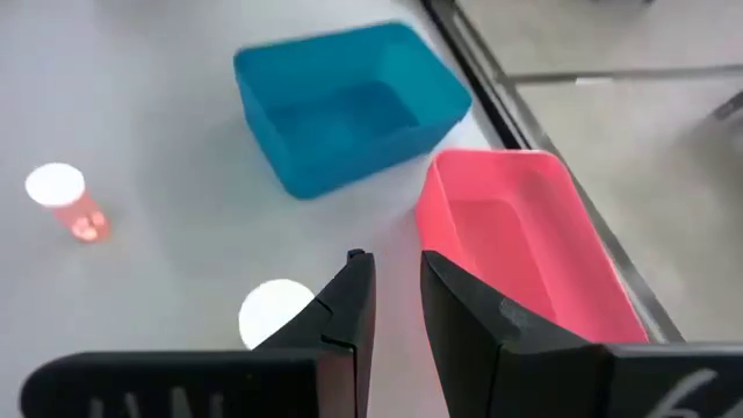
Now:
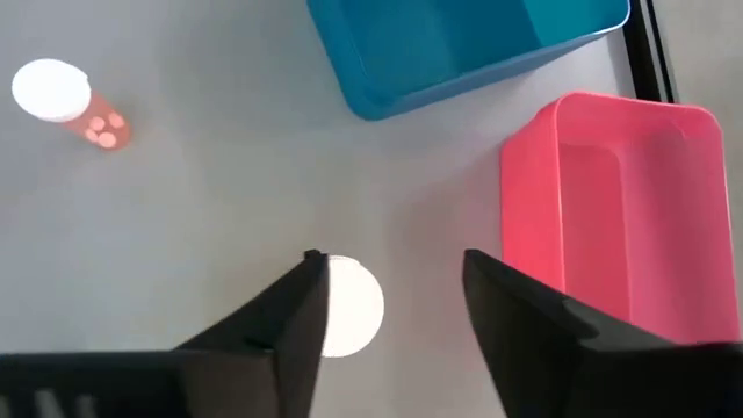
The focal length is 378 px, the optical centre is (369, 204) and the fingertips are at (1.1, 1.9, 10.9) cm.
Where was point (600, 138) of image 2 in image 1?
[489, 191]
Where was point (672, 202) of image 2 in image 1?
[555, 228]
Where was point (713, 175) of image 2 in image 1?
[573, 201]
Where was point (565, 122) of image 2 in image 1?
[451, 178]
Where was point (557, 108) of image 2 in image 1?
[436, 164]
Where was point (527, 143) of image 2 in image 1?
[427, 196]
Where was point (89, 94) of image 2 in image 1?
[85, 186]
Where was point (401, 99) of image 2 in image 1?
[322, 171]
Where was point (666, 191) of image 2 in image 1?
[548, 221]
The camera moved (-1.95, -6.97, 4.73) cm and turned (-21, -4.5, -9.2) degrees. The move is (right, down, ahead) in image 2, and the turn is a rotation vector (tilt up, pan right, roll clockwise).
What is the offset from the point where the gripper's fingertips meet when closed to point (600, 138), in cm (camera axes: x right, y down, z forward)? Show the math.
In image 1: (489, 191)
Lens distortion: small
With the camera's turn undone = (489, 191) rotated by (21, 4.5, 9.2) degrees = (546, 67)
Disparity in y = 67 - 138 = -71 px
Pixels from centre = 67 - 204 = -137 px
Depth = (focal length · move down - pixels from centre · move ahead) / disparity = (378 · (-6.97) - (-137) · 4.73) / (-71) = (-2634.66 - (-648.01)) / (-71) = -1986.65 / (-71) = 28.0 cm
Right of the camera ≈ 17.4 cm
Down from the camera ≈ -4.9 cm
Offset = (right, down, depth) - fingertips = (17.4, -4.9, 28.0) - (1.1, 1.9, 10.9) = (16.3, -6.8, 17.1) cm
Between the fingers? no
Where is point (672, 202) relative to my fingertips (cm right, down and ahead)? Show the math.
In image 1: (555, 228)
Lens distortion: small
With the camera's turn undone = (555, 228) rotated by (21, 4.5, 9.2) degrees = (605, 120)
Disparity in y = 120 - 202 = -82 px
Pixels from centre = 120 - 204 = -84 px
Depth = (focal length · move down - pixels from centre · move ahead) / disparity = (378 · (-6.97) - (-84) · 4.73) / (-82) = (-2634.66 - (-397.32)) / (-82) = -2237.34 / (-82) = 27.3 cm
Right of the camera ≈ 22.3 cm
Down from the camera ≈ -0.2 cm
Offset = (right, down, depth) - fingertips = (22.3, -0.2, 27.3) - (1.1, 1.9, 10.9) = (21.2, -2.1, 16.4) cm
Between the fingers? no
